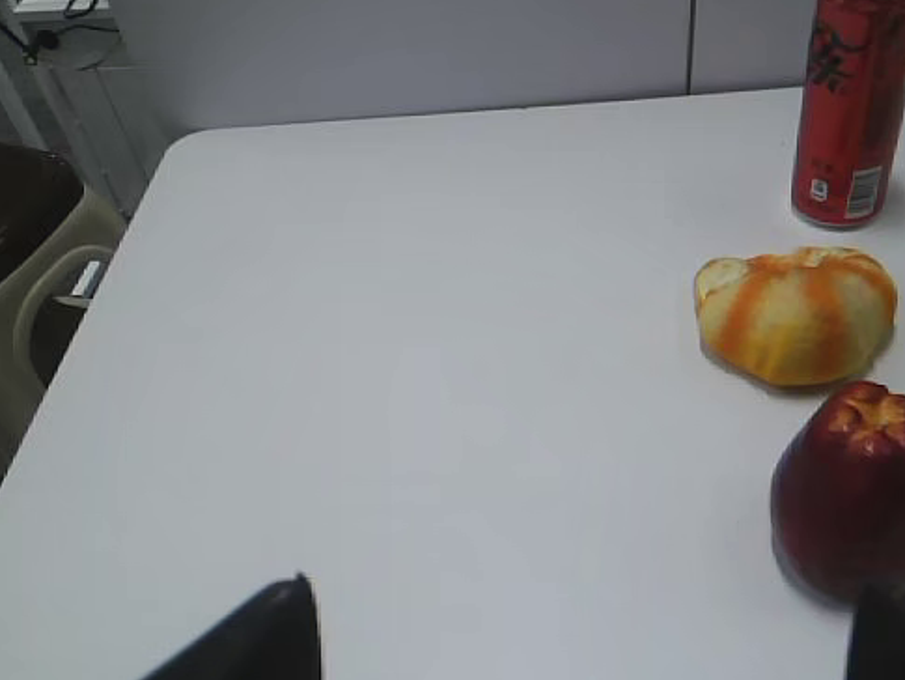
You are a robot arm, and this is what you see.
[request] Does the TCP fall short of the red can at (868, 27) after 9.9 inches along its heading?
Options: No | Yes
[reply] Yes
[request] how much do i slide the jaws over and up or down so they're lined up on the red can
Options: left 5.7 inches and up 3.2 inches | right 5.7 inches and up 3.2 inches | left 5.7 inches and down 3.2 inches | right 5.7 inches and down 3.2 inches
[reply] right 5.7 inches and up 3.2 inches
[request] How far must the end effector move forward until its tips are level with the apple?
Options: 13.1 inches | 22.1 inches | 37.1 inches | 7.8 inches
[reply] 7.8 inches
